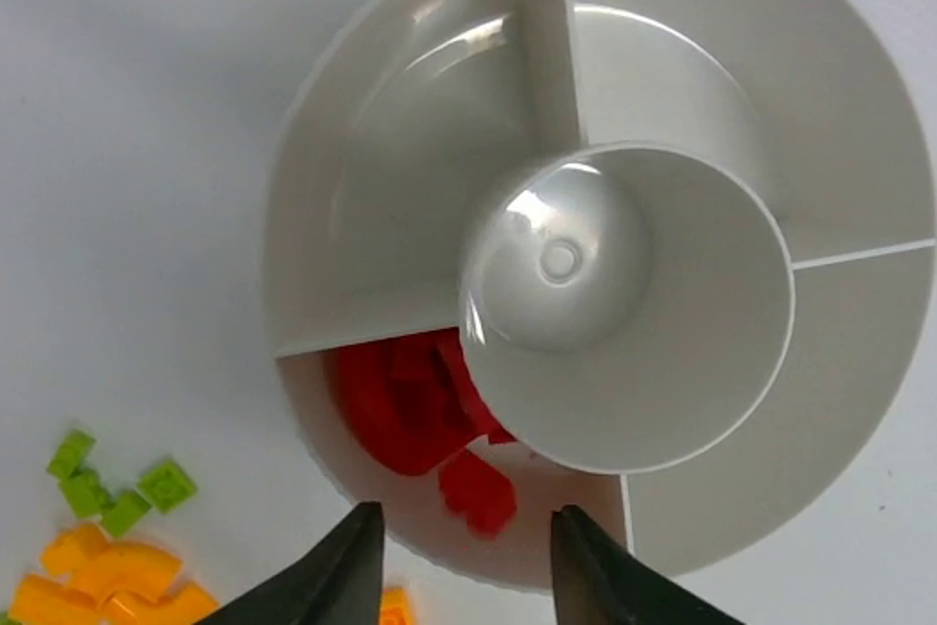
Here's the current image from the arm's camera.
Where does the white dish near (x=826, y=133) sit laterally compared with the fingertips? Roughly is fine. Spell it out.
eighty-five millimetres to the right
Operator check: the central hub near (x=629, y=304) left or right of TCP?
right
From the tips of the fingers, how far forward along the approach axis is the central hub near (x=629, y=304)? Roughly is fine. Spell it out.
eighty-eight millimetres
